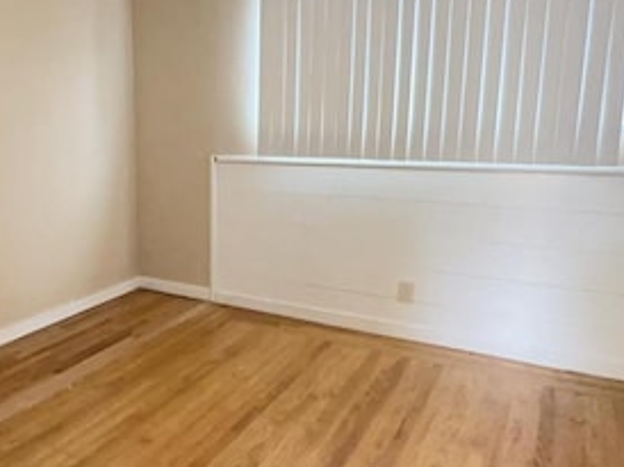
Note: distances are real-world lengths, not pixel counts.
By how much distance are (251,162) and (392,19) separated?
118cm

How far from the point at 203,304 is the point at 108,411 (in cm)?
161

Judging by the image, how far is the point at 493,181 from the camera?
11.0ft

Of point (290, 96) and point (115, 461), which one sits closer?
point (115, 461)

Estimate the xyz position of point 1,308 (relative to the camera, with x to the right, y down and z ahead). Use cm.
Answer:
(-186, 46, 305)

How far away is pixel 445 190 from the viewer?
3432mm

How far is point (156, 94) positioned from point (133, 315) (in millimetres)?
1594

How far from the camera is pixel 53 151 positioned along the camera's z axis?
3336mm

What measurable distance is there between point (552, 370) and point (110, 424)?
2253 mm

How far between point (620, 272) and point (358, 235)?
4.08 ft

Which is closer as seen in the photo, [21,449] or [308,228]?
[21,449]

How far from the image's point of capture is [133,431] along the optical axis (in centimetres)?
232

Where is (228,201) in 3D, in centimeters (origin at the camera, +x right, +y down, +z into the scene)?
(-62, -22, 391)

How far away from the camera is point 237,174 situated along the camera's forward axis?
3.85 m

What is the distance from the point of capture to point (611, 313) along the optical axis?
326 centimetres

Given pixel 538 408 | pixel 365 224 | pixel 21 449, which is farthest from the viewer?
pixel 365 224

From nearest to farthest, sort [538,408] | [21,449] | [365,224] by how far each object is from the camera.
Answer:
1. [21,449]
2. [538,408]
3. [365,224]

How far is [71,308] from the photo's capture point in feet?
11.9

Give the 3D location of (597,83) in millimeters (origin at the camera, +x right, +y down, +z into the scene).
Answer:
(1237, -705, 3099)

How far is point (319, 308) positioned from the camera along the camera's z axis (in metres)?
3.80

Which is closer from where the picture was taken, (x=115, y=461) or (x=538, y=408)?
(x=115, y=461)

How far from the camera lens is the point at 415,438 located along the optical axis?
8.35ft

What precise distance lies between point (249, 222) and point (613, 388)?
2.08 metres
